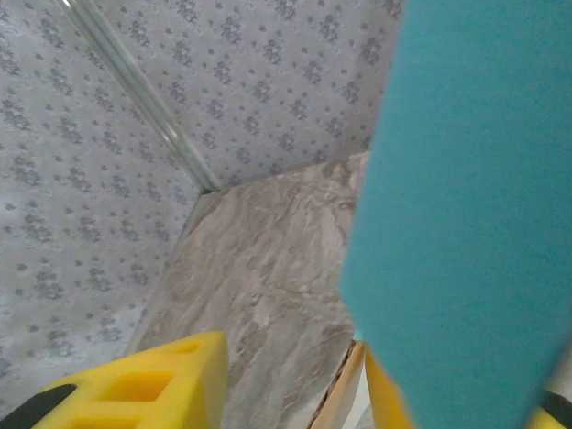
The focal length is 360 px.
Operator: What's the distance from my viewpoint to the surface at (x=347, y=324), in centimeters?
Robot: Approx. 46.8 centimeters
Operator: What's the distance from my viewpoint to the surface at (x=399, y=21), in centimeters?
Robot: Approx. 62.3 centimeters
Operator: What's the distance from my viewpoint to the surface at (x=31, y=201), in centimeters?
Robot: Approx. 54.1 centimeters
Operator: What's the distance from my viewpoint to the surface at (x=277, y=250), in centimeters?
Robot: Approx. 62.8 centimeters
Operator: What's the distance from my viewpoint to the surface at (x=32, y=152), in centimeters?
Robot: Approx. 55.8 centimeters
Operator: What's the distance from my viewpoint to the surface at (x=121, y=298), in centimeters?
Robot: Approx. 64.7 centimeters
